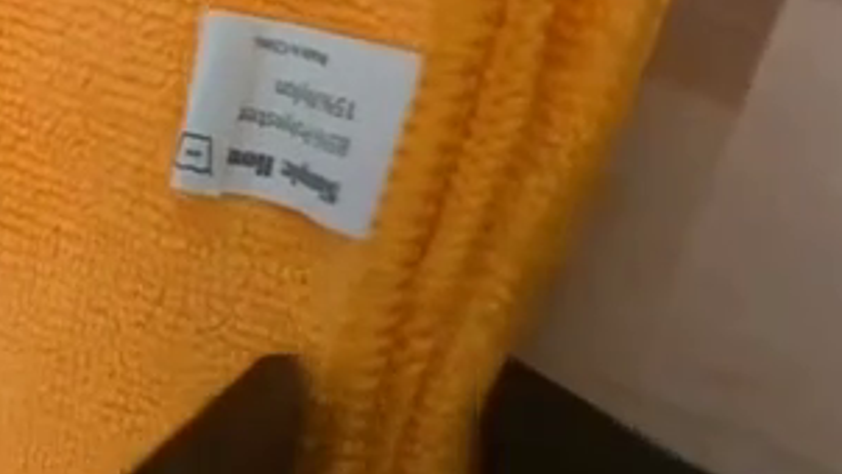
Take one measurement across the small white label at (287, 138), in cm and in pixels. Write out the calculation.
Actual size ≈ 2.0 cm
Edge pixels: (272, 201), (314, 30)
Size in pixels = √((314 − 272)² + (201 − 30)²) = 176 px
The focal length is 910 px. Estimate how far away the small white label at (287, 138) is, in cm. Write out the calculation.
Distance from the camera = focal length × actual size / size in pixels = 910 × 2.0 / 176 = 10.3 cm
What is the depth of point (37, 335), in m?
0.122
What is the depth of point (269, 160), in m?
0.104
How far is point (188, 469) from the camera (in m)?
0.074
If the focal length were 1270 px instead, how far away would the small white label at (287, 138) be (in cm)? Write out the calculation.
Distance from the camera = focal length × actual size / size in pixels = 1270 × 2.0 / 176 = 14.4 cm
